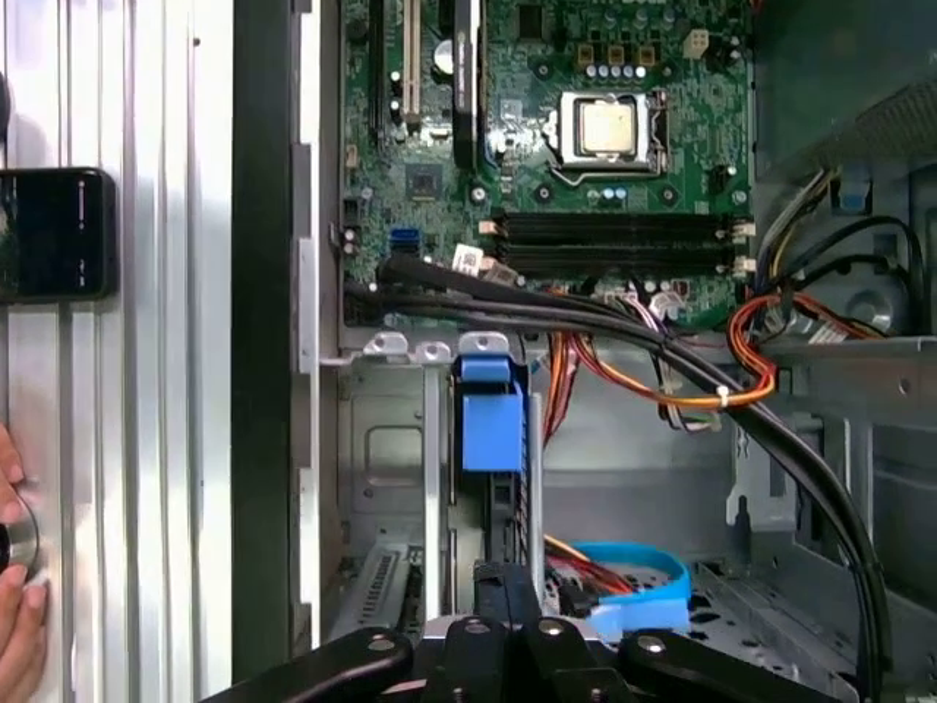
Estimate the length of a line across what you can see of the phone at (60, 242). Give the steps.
Real span ≈ 8.0 cm
Edges: (60, 167), (60, 300)
Span in the image = 300 − 167 = 133 px
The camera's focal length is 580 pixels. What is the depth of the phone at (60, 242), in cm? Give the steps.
Depth = focal length × real span ÷ span in the image = 580 × 8.0 ÷ 133 = 34.9 cm
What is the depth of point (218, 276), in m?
0.361
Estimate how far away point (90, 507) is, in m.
0.357
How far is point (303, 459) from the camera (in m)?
0.191
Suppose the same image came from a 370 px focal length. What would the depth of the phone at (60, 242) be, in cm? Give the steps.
Depth = focal length × real span ÷ span in the image = 370 × 8.0 ÷ 133 = 22.3 cm
